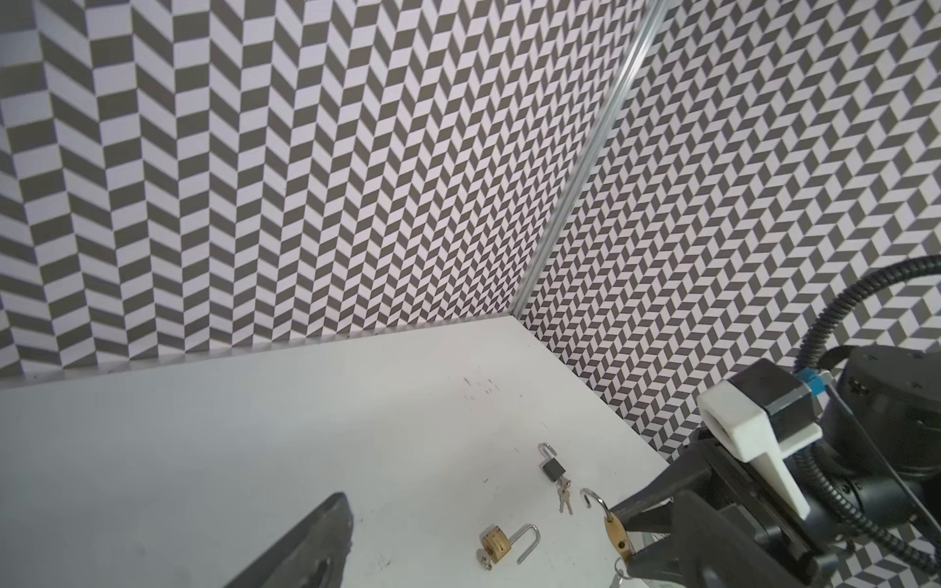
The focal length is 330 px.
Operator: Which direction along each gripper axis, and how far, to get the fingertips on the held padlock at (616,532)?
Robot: Right 7.3 centimetres, down 12.6 centimetres and forward 7.6 centimetres
